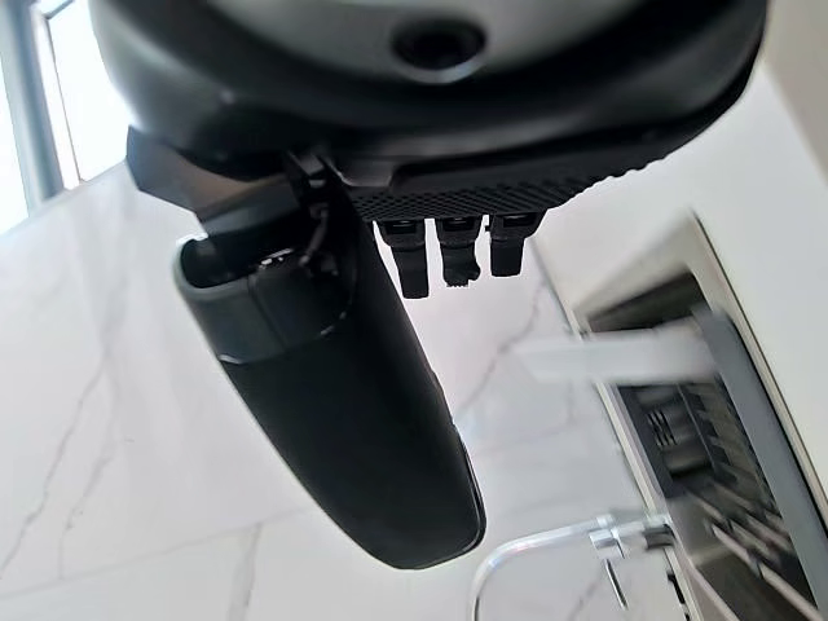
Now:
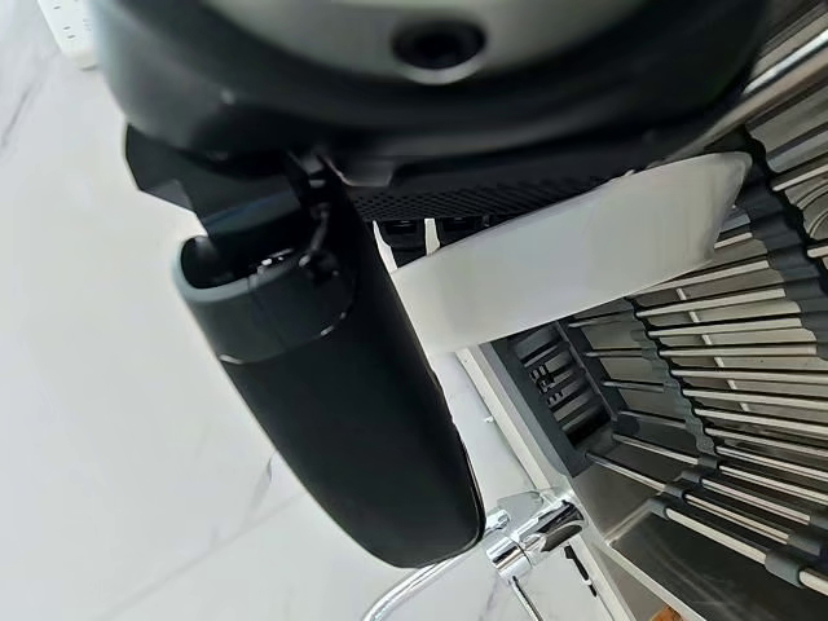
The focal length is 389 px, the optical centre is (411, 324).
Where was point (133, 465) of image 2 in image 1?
hidden
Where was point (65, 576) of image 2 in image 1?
hidden
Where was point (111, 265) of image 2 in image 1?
hidden
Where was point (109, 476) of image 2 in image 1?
hidden
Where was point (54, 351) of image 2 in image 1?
hidden
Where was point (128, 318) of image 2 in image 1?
hidden
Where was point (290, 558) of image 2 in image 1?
hidden
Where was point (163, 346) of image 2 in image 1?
hidden
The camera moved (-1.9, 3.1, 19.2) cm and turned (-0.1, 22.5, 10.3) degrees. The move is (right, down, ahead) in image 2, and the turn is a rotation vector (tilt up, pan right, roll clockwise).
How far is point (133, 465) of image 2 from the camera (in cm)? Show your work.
Match in image 1: hidden, so can't triangulate
Depth ≈ 45.7 cm
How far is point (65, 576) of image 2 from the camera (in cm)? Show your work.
Match in image 1: hidden, so can't triangulate
Depth ≈ 43.8 cm
